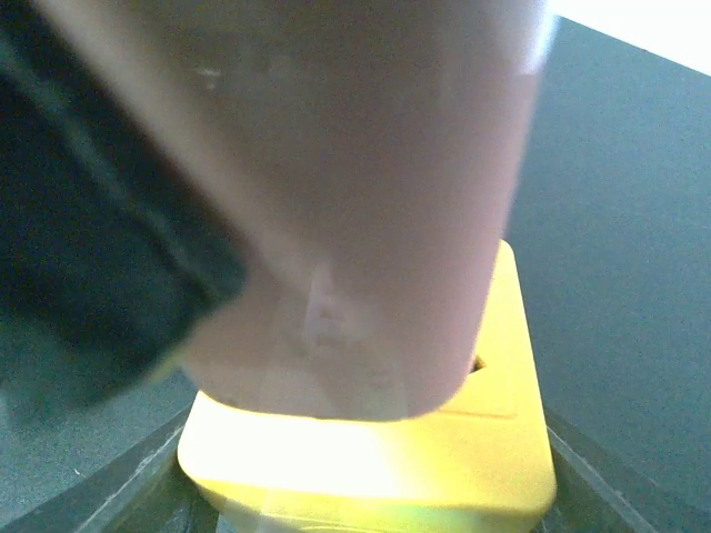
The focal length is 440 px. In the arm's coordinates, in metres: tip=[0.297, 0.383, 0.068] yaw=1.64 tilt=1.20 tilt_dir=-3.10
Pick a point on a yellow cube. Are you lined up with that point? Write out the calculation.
Yellow cube: at (464, 466)
Going straight down, the gripper lands at: (351, 501)
Error right in the picture ≈ 0.013 m
Error up in the picture ≈ -0.019 m (measured in the arm's xy plane; from this camera angle, the point appears above the landing spot)
Picture right, in the arm's axes = (cos(yaw), sin(yaw)) = (cos(1.64), sin(1.64)) = (-0.069, 0.998)
Picture up, in the arm's axes = (-sin(yaw), cos(yaw)) = (-0.998, -0.069)
Move = error right × picture right + error up × picture up = 0.013 × (-0.069, 0.998) + (-0.019) × (-0.998, -0.069) = (0.018, 0.014) m
Goal = tip + move = (0.297, 0.383) + (0.018, 0.014) = (0.315, 0.397) m
Distance to move = √(0.018² + 0.014²) = 0.023 m
Lined up (within 0.02 m)? 0.023 ≥ 0.02, so no
